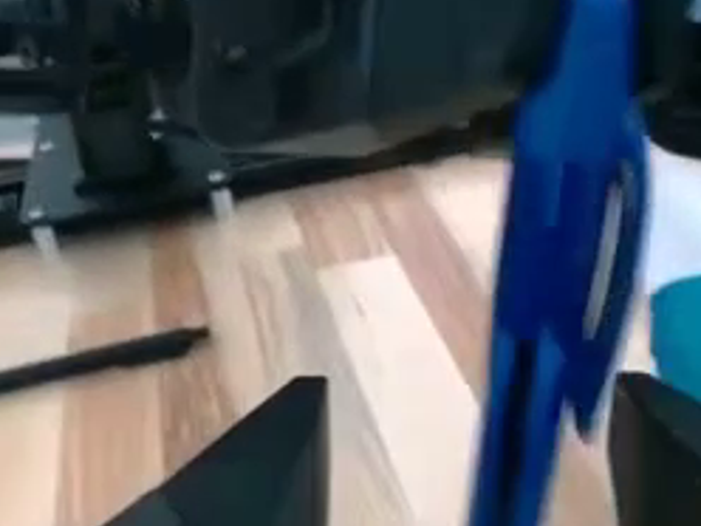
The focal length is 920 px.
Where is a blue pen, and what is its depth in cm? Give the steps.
Position in the image: (566, 236)
Opposite edges: (493, 303), (627, 323)
Apparent size = sqrt((627 - 493)**2 + (323 - 303)**2) = 135 px
Physical size ~ 1.4 cm
Depth = focal length * physical size / apparent size = 920 * 1.4 / 135 = 9.5 cm
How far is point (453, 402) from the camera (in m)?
0.390
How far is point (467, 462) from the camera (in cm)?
35.8
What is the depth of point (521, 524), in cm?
10.1
